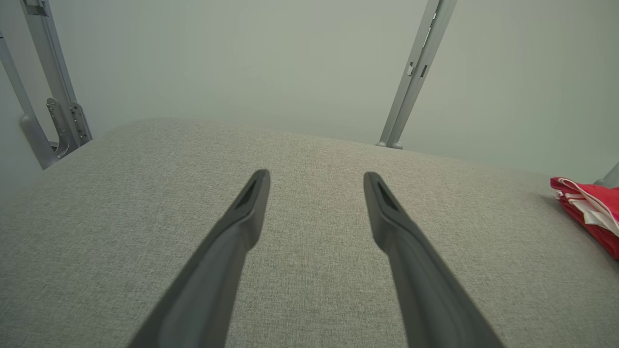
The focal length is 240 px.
Am I right that point (331,312) is closer to the camera than point (49,93), or not? Yes or no?
=> Yes
Taking depth into account, what's the distance between point (331,312) and point (217,196)? Reply in plain English.
=> ~16.7 cm
Depth estimate for point (157,29), please. Reply in plain English.
=> 50.7 cm or so.
How much farther from the camera is point (283,157) than point (217,196)? Reply in plain English.
=> 9.1 cm more distance.
What's the camera-distance offset of point (252,130) beyond point (110,162)? Reply in plain English.
=> Roughly 13.2 cm farther from the camera.
Between point (283,157) and point (49,93), what's the distance? Reply in plain English.
=> It's about 66.8 cm.
